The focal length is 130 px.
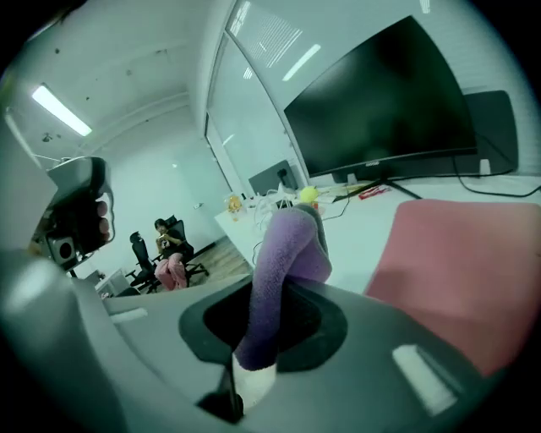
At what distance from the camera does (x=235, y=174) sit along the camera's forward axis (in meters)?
2.071

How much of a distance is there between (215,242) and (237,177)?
1872 millimetres

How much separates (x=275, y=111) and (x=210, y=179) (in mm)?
2483

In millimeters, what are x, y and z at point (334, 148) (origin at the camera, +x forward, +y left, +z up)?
(443, -258, 259)

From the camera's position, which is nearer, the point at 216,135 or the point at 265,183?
the point at 265,183

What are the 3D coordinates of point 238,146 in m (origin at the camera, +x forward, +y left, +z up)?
(1.463, 0.372, 0.833)

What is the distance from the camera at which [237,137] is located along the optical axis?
1.359 m

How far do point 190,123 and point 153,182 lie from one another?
1600 millimetres

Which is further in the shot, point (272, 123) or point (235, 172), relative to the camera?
point (235, 172)

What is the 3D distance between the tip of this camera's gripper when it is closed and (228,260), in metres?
2.337

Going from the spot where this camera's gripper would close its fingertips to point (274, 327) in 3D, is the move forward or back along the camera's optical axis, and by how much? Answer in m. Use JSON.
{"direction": "back", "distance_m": 0.026}

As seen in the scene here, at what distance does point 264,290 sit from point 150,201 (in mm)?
3536

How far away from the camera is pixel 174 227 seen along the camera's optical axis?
2.088 m

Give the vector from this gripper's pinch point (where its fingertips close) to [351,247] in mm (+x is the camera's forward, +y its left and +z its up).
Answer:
(143, -188, -21)

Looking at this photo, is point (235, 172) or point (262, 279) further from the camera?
point (235, 172)

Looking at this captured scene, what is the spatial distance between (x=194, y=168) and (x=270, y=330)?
3245 mm

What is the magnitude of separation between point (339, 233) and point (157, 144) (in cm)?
368.5

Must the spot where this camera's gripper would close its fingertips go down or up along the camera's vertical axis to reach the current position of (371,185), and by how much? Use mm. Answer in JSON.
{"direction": "up", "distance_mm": 161}

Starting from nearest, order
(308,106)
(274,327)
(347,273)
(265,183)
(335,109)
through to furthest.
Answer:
(274,327) → (347,273) → (335,109) → (308,106) → (265,183)

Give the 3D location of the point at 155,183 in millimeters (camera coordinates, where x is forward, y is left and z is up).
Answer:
(2311, 2576, 681)

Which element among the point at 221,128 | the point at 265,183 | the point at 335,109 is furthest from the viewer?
the point at 221,128

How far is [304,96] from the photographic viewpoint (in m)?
0.413

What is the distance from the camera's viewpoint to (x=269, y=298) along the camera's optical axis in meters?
0.082

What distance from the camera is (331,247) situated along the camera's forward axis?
0.281 metres

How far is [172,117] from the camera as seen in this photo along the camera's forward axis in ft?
7.090

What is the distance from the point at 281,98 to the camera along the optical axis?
65.4 centimetres

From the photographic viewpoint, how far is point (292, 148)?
0.828 metres
